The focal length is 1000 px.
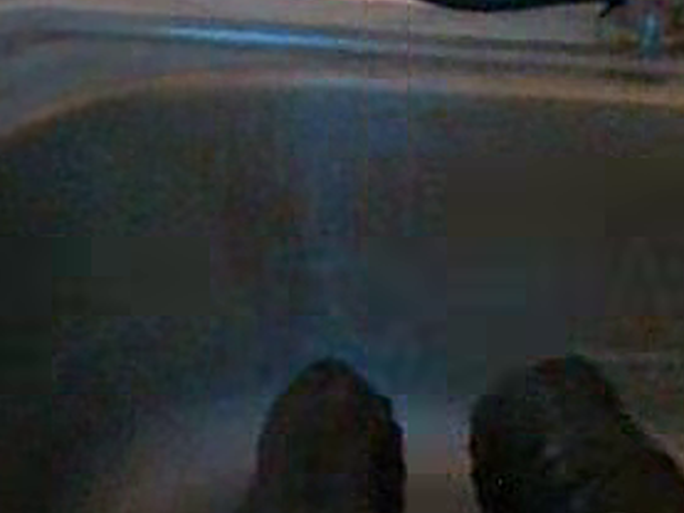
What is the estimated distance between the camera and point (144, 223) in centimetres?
32.4

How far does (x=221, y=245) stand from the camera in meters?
0.337

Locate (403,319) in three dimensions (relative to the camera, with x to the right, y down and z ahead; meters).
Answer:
(0.022, 0.023, 0.351)

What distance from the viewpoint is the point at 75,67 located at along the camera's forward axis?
32.9cm

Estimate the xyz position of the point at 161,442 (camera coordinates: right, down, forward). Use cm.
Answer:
(-6.3, 6.5, 34.1)

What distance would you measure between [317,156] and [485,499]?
0.252 meters

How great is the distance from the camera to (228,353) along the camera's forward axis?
13.77 inches

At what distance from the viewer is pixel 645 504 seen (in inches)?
2.74

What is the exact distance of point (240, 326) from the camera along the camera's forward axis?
349mm

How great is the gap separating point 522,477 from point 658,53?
0.301m

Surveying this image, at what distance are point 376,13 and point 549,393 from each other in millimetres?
314

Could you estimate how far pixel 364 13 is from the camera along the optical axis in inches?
15.10

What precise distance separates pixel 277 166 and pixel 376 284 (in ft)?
0.176

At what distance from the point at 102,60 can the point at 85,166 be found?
46 millimetres

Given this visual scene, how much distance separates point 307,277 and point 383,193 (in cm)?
4.0

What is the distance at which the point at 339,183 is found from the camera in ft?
1.100

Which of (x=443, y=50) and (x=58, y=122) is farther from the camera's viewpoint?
(x=443, y=50)

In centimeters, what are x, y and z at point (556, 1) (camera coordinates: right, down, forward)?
(8.3, -9.8, 38.6)

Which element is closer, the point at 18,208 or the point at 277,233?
the point at 18,208

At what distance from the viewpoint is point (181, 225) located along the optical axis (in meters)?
0.330
